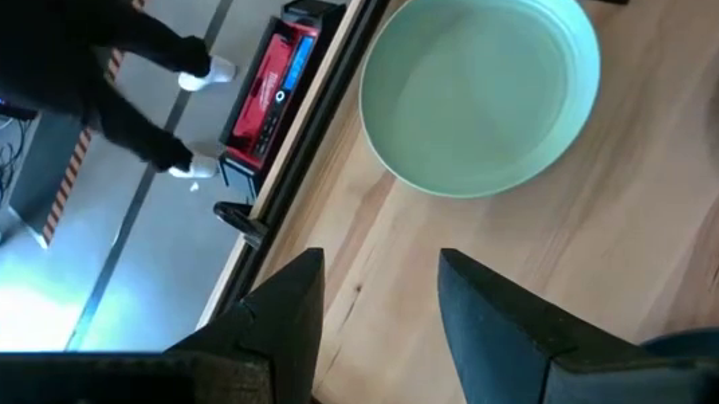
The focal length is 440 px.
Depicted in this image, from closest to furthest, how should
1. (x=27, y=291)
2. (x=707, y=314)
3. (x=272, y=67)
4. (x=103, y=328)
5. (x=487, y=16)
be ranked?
(x=707, y=314), (x=487, y=16), (x=272, y=67), (x=103, y=328), (x=27, y=291)

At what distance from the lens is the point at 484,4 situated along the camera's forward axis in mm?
383

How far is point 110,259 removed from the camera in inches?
77.70

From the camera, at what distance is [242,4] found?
1765mm

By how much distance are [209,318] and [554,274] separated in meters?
0.36

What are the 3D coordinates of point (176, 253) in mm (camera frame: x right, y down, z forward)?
(-757, 210, 1775)

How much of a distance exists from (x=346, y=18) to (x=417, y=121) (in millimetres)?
143

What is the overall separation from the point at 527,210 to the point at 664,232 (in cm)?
9.4

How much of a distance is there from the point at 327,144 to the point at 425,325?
0.676ft

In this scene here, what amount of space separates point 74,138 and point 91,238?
57.7 centimetres

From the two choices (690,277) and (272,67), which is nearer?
(690,277)

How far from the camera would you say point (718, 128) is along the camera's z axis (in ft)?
1.02

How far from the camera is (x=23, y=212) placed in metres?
2.38

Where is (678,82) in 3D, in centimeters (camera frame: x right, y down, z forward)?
(23.6, -8.9, 32.4)

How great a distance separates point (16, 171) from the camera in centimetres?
247.2

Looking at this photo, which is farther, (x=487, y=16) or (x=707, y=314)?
(x=487, y=16)

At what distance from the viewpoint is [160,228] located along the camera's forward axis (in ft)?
6.03

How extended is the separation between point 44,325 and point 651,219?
2.67 meters

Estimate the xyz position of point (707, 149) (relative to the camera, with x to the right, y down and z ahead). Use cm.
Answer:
(24.7, -3.7, 31.1)

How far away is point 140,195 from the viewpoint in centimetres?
192.7

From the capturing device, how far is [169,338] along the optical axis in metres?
1.74

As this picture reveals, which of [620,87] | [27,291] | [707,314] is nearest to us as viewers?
[707,314]

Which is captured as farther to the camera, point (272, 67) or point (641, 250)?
point (272, 67)
